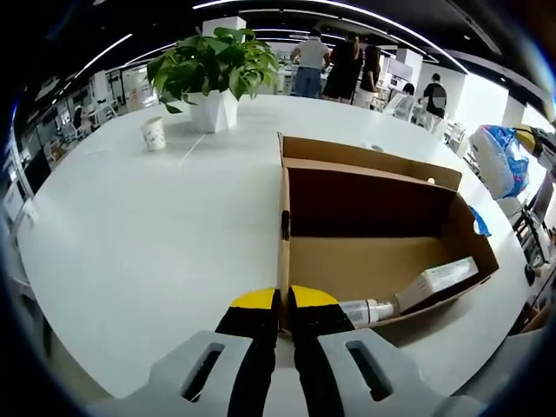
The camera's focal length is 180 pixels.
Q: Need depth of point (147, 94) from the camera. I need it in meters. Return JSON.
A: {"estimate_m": 1.217}
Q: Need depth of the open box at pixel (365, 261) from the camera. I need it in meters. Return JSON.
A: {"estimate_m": 0.207}
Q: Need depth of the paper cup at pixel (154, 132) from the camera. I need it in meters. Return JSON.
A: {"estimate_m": 0.358}
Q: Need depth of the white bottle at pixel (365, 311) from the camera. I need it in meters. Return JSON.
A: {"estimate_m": 0.144}
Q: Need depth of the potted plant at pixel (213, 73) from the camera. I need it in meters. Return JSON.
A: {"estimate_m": 0.319}
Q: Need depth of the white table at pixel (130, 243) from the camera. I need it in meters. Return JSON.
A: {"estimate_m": 0.207}
